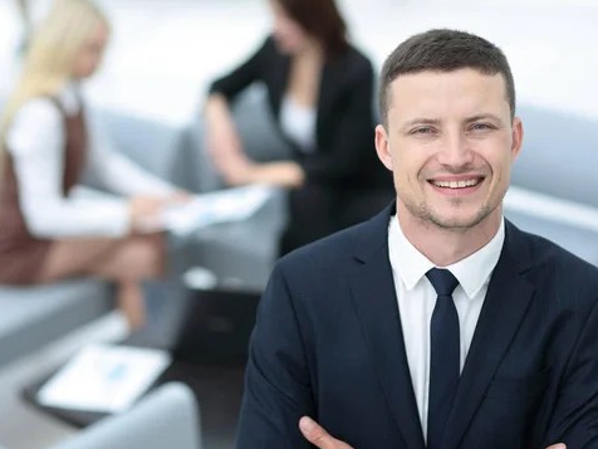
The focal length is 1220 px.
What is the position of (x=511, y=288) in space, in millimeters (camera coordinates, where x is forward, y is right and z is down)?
(1756, 305, 92)

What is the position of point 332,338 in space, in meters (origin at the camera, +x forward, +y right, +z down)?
(1.81, 0.05, 0.17)

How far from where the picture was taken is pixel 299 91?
4589 millimetres

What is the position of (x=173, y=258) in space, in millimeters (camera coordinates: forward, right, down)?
(4643, -475, 129)

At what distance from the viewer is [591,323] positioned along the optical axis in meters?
1.74

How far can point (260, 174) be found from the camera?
181 inches

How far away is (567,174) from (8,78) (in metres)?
5.12

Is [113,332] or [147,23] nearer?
[113,332]

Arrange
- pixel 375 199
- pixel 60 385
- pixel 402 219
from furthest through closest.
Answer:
pixel 375 199 > pixel 60 385 > pixel 402 219

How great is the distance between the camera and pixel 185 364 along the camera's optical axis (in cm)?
382

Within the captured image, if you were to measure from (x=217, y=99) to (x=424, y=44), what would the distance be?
10.6 ft

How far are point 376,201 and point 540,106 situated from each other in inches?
29.5

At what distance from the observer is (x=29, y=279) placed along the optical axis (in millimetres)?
4391

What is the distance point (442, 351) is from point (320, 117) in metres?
2.73

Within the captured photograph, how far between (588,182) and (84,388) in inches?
76.5

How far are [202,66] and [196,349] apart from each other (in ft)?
15.2

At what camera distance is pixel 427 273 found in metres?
1.77

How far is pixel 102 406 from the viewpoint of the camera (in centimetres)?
360

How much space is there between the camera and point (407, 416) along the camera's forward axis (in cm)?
179

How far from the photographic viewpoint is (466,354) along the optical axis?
1.78 meters

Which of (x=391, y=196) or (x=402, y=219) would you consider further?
(x=391, y=196)

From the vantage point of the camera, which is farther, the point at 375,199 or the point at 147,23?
the point at 147,23

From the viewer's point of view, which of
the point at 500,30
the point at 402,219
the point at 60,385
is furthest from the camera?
the point at 500,30
